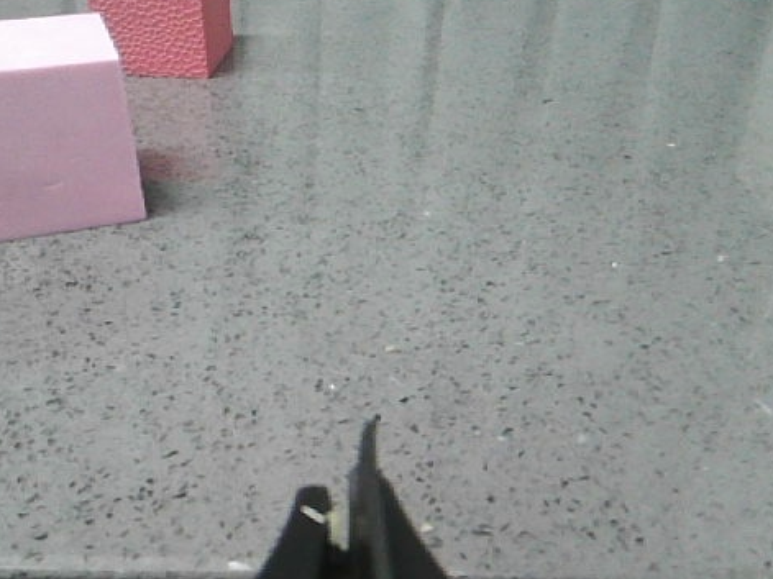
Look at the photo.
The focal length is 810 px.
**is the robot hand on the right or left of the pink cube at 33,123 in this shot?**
Right

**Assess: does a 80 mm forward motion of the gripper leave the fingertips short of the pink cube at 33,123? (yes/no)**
Yes

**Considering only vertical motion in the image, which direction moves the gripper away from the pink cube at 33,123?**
Down

